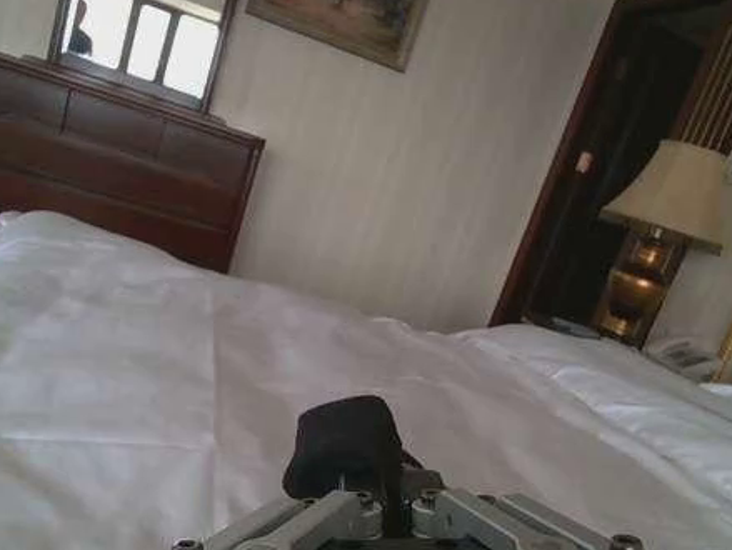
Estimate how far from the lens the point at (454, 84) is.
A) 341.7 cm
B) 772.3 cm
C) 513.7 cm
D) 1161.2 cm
A
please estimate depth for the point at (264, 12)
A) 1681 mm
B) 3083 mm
B
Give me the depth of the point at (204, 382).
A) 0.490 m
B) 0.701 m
B
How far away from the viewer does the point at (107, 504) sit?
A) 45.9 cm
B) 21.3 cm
A
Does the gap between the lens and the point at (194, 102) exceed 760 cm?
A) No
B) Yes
A
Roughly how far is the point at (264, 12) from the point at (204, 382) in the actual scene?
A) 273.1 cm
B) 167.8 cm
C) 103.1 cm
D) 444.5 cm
A
